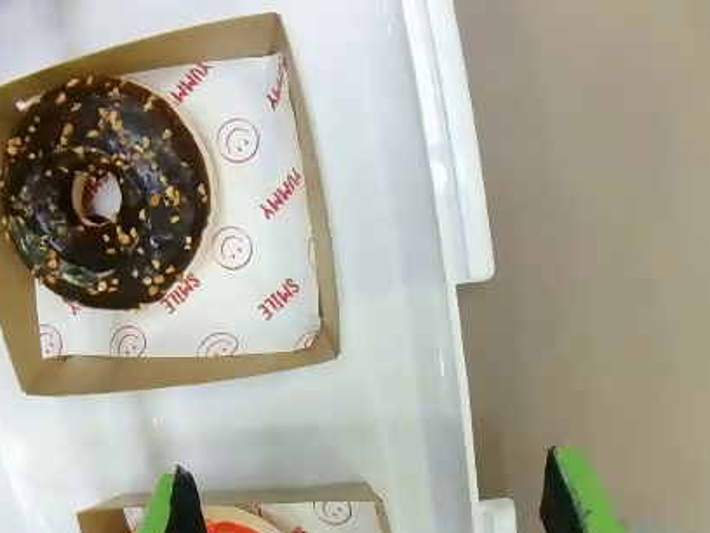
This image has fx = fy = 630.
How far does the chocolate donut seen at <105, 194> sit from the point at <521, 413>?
It comes to 20.3 cm.
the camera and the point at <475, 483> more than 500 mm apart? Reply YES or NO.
NO.
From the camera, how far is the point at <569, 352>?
Around 26.8 cm.
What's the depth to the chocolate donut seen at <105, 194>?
23.9 cm from the camera.
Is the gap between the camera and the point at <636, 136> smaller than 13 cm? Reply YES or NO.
NO.
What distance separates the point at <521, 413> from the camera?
Depth: 27.4 cm.
